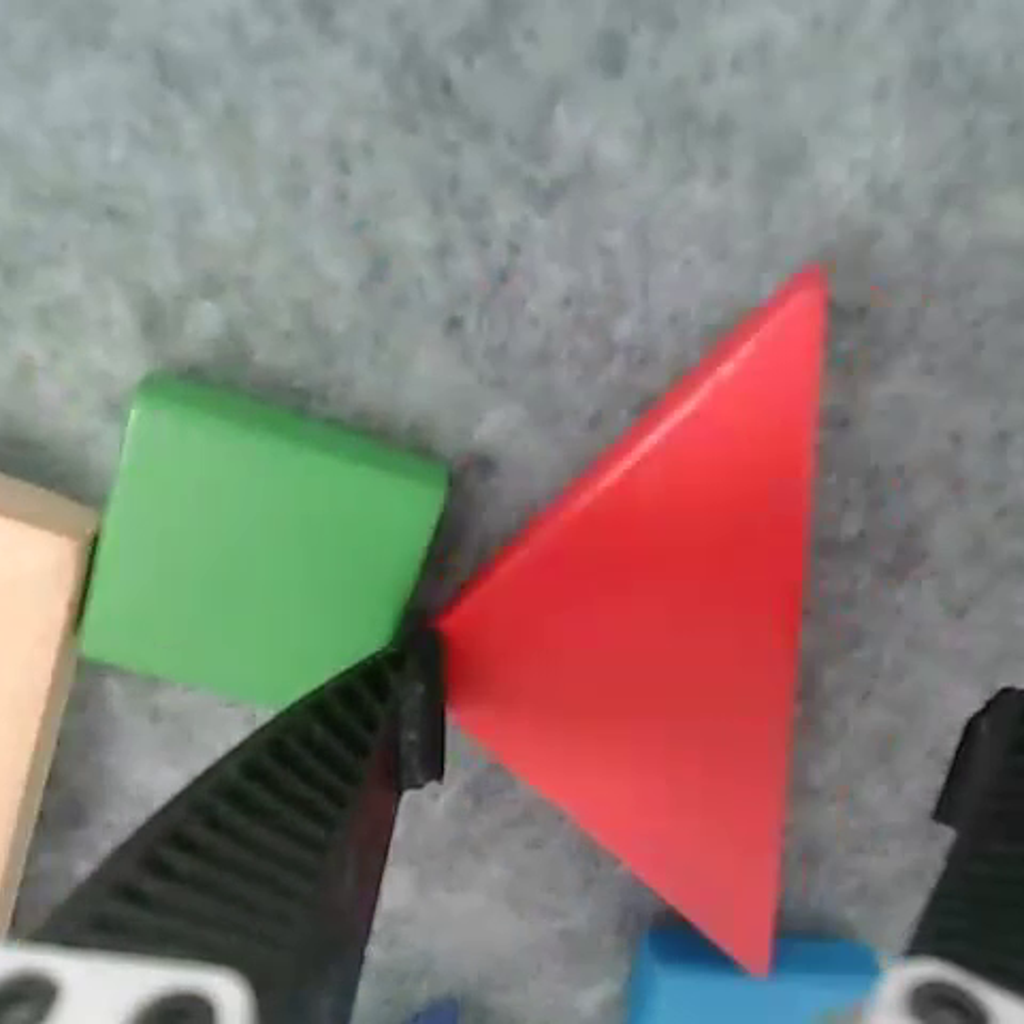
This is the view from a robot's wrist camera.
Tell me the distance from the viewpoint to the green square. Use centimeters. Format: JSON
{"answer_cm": 11.1}
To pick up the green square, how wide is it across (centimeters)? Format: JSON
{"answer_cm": 3.6}
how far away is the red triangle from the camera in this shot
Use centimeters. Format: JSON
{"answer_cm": 11.5}
